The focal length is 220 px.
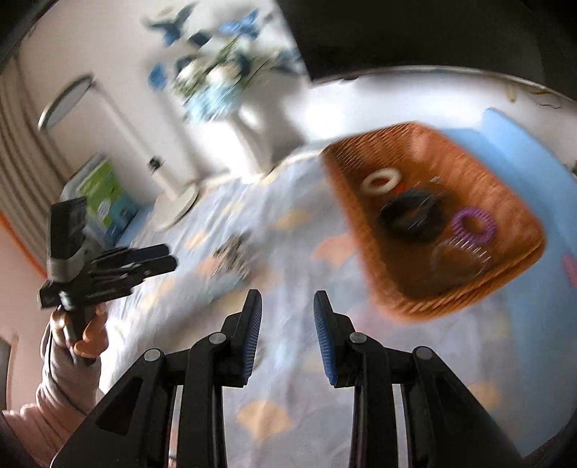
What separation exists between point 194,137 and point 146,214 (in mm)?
331

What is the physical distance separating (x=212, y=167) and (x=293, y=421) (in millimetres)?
595

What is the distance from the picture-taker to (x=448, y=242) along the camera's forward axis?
0.193 metres

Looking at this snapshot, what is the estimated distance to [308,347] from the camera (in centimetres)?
20.6

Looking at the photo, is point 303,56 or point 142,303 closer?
point 303,56

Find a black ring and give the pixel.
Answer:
(410, 216)

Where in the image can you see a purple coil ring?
(473,223)

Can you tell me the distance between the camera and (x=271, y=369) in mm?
202

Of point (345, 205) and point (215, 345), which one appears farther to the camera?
point (345, 205)

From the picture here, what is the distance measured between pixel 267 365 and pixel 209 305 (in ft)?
0.415

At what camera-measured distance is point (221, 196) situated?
476 mm

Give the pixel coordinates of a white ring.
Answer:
(382, 180)

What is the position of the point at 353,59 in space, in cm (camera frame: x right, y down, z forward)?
(9.8, -27.1, 24.0)

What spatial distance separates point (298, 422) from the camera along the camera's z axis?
15.5 centimetres

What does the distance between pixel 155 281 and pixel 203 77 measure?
392 millimetres

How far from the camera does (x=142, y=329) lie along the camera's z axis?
30.1 centimetres

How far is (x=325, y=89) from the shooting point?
373mm

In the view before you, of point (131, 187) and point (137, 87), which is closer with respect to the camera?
point (137, 87)

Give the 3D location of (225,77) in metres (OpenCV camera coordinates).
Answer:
(-0.102, -0.265, 0.281)

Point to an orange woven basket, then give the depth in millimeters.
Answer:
(401, 267), 204 millimeters

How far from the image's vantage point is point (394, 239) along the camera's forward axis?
22.6 centimetres
